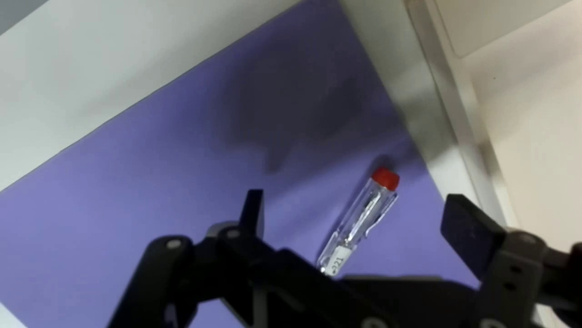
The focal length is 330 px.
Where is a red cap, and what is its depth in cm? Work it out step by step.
Location: (384, 176)
Edges: (374, 171), (398, 185)
Size in pixels = √((398 - 374)² + (185 - 171)²) = 28 px
Real size ≈ 1.5 cm
Depth = focal length · real size / size in pixels = 330 · 1.5 / 28 = 17.7 cm
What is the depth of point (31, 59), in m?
0.17
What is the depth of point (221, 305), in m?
0.21
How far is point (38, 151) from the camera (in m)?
0.18
